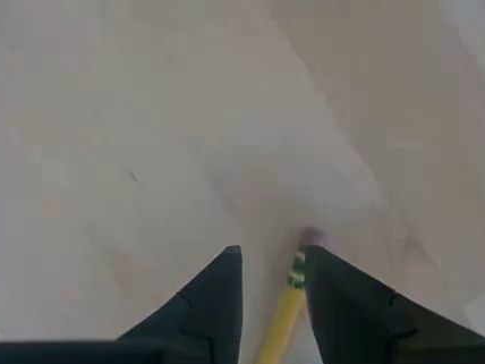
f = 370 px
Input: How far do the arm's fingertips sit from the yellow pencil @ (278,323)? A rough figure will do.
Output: Around 2 centimetres to the yellow pencil @ (278,323).
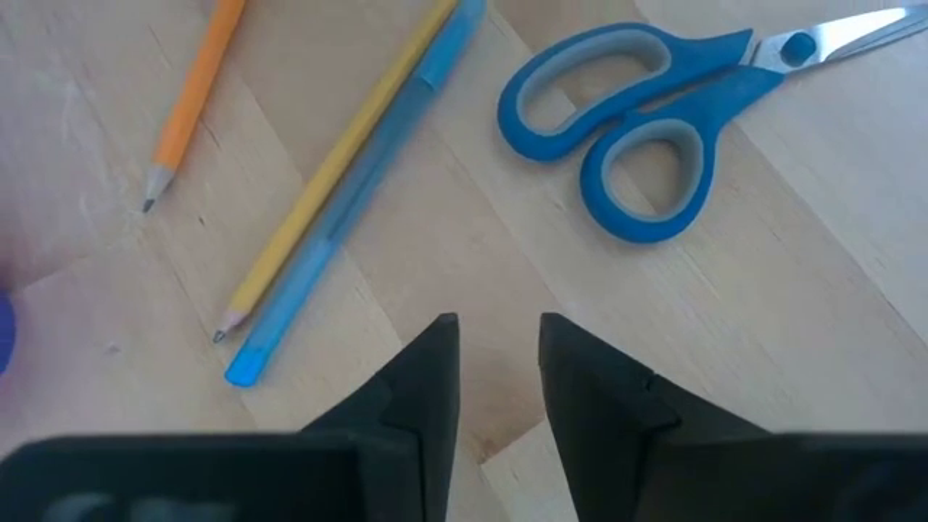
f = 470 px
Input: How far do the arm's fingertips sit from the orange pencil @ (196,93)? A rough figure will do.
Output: Around 13 centimetres to the orange pencil @ (196,93).
